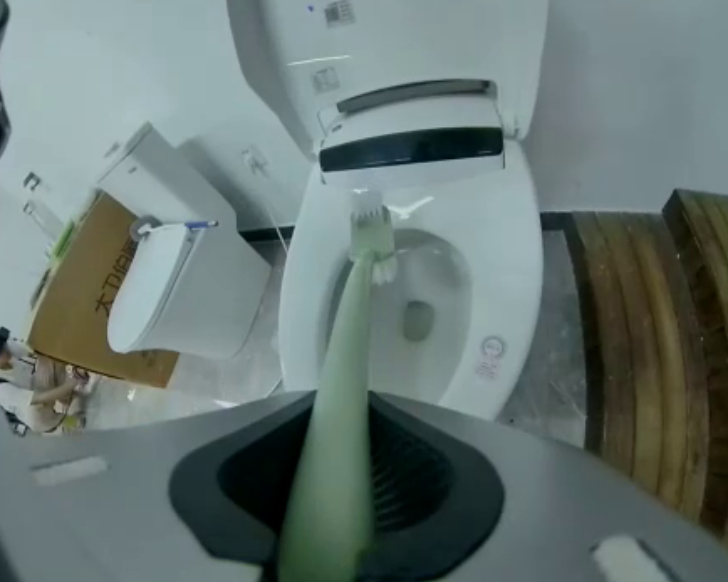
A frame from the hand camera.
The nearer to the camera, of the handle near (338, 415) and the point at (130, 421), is the handle near (338, 415).
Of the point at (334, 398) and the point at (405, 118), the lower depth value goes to the point at (334, 398).
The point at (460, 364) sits 280 millimeters from the camera.
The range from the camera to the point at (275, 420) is 80 millimeters.
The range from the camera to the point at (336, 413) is 92 millimeters.
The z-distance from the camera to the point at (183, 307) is 634 millimeters.
